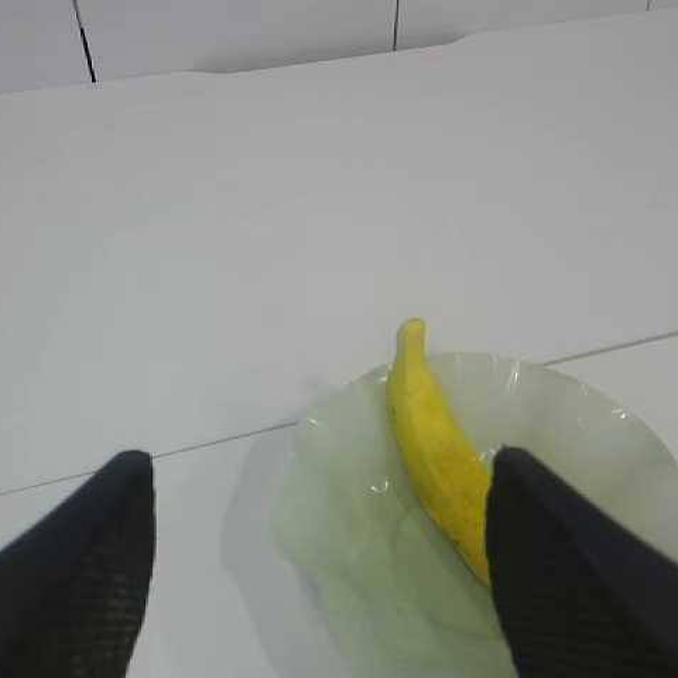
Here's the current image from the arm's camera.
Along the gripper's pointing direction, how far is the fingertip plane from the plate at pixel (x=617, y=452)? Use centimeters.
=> Approx. 24.1 cm.
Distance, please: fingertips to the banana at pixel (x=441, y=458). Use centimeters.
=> Approximately 28.9 cm.
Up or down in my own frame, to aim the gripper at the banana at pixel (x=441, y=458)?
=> Move down.
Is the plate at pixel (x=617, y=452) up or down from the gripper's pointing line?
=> Go down.
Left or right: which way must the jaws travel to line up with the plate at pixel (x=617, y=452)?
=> Easy: right.
